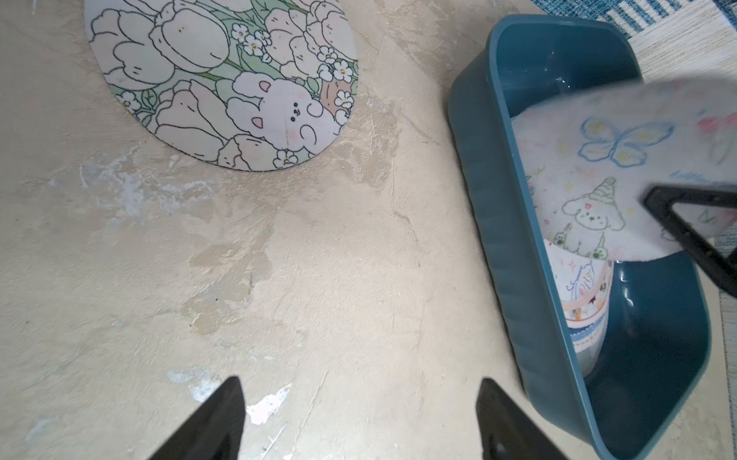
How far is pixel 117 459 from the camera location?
0.512 ft

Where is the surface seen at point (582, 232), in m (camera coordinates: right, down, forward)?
(0.188, 0.001, 0.263)

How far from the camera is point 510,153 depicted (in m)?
0.218

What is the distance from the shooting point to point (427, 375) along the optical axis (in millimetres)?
241

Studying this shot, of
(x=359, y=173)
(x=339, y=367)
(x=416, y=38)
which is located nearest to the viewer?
(x=339, y=367)

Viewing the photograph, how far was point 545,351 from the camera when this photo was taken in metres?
0.241

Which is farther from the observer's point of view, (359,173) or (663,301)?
(663,301)

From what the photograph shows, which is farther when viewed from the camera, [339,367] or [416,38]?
[416,38]

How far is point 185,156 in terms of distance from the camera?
0.185 meters

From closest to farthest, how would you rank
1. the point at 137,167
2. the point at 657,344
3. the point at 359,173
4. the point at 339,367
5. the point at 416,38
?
1. the point at 137,167
2. the point at 339,367
3. the point at 359,173
4. the point at 416,38
5. the point at 657,344

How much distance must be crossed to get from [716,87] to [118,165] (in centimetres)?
39.4

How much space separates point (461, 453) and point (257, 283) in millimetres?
209

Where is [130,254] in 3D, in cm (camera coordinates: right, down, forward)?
(-13.3, 1.3, 16.7)

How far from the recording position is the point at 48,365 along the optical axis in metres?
0.149

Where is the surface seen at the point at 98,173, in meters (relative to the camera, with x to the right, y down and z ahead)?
(-0.149, -0.030, 0.165)

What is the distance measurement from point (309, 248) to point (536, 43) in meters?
0.271

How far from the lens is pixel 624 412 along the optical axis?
0.899 ft

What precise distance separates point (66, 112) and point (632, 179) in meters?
0.378

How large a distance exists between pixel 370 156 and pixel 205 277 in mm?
142

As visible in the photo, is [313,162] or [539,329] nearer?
[313,162]

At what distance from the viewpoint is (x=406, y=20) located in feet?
0.898

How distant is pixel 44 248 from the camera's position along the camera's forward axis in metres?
0.152

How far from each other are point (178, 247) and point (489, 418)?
0.178 m
